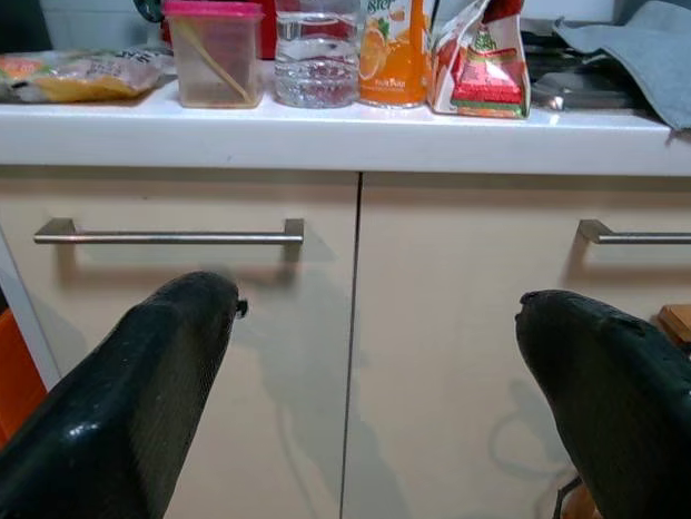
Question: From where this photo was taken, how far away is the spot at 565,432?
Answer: About 8.7 centimeters.

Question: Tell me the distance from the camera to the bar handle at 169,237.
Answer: About 33.5 centimeters.

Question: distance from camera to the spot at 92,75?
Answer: About 31.6 centimeters.

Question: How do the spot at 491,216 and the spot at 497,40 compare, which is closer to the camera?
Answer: The spot at 497,40.

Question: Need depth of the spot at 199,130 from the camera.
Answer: About 30.6 centimeters.

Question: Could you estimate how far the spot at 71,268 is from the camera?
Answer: About 36.6 centimeters.

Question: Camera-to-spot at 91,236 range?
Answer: About 33.5 centimeters.

